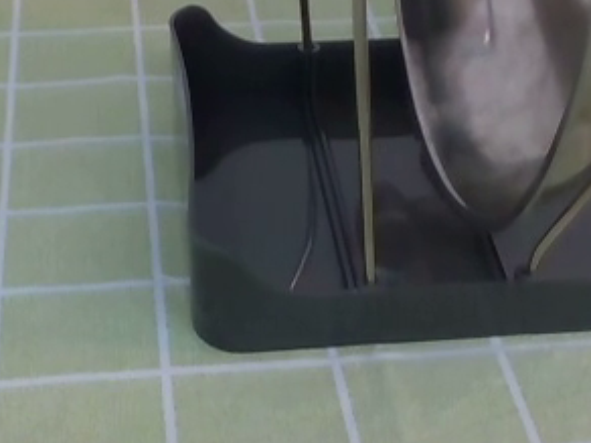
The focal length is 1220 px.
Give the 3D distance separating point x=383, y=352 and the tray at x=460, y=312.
Roughly 2.6 centimetres.

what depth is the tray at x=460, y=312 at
Roughly 36.5 centimetres.

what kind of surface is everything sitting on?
it's sitting on a light green surface with a grid of white lines.

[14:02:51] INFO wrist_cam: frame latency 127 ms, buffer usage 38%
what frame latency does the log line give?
the log gives a frame latency of 127 ms.

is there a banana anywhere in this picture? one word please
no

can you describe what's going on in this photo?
a dark, shallow tray-like base with thin metal rods sits on a pale green checked surface. a shiny, curved metal object leans over it on the right, partly cut off by the edge of the photo. no people or hands are in view.

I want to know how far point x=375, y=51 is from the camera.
Roughly 48.3 centimetres.

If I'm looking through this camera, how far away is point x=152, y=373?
Roughly 35.7 centimetres.

